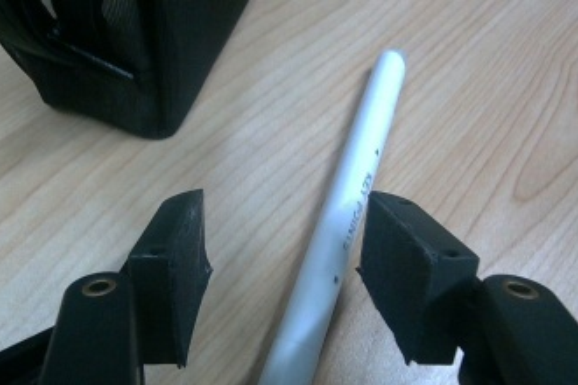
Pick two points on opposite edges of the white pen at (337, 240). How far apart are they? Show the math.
Real span ≈ 1.3 cm
Edges: (313, 232), (353, 246)
Apparent span = sqrt((353 - 313)^2 + (246 - 232)^2) = 42 px
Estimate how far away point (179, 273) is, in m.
0.076
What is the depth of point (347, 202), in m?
0.118
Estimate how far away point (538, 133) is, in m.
0.148
